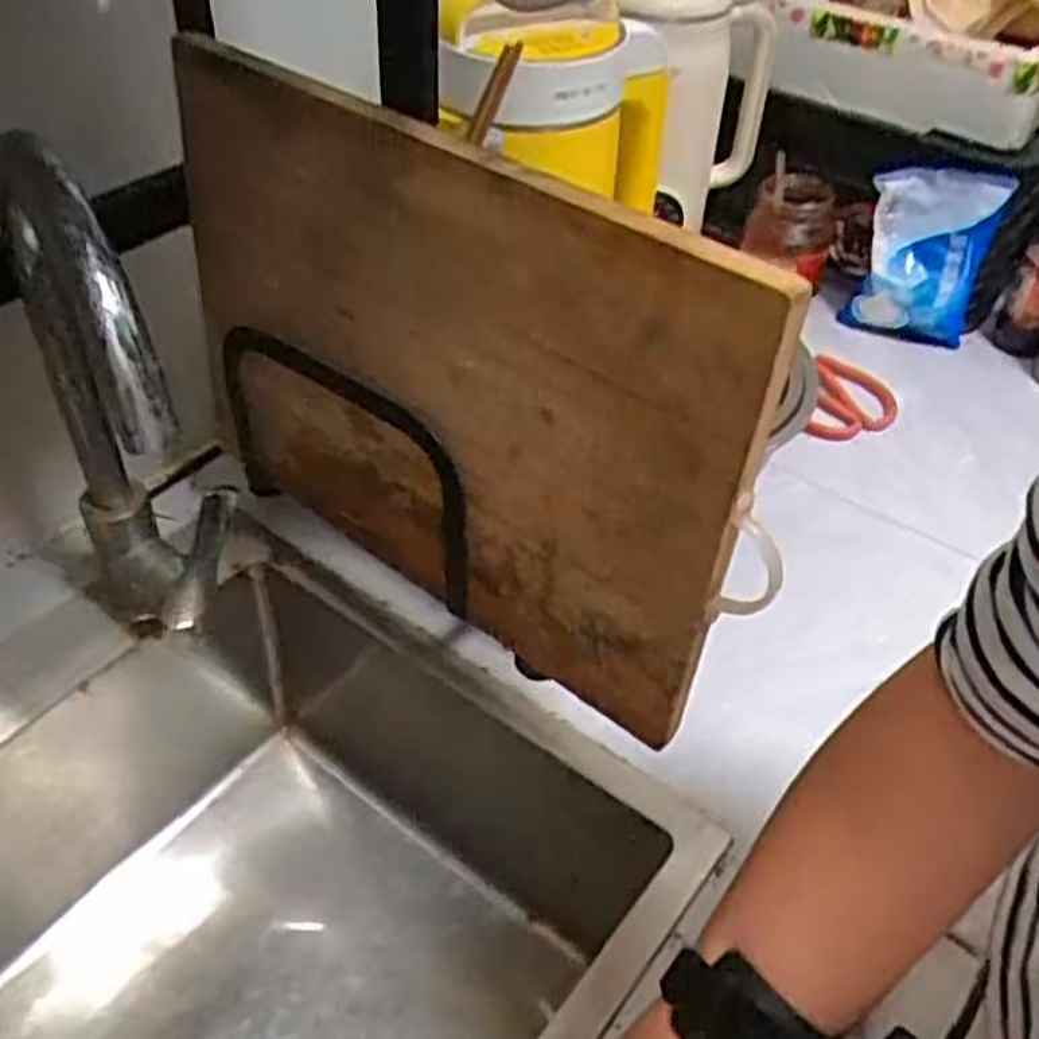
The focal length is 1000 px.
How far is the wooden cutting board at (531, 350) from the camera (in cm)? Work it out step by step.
Opposite edges: (172, 46), (810, 306)
Real span ≈ 36.1 cm
Span in pixels = √((810 - 172)² + (306 - 46)²) = 689 px
Distance = focal length · real span / span in pixels = 1000 · 36.1 / 689 = 52.4 cm
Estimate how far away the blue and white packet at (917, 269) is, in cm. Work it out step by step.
Opposite edges: (955, 167), (909, 339)
Real span ≈ 16.1 cm
Span in pixels = √((955 - 909)² + (339 - 167)²) = 178 px
Distance = focal length · real span / span in pixels = 1000 · 16.1 / 178 = 90.4 cm
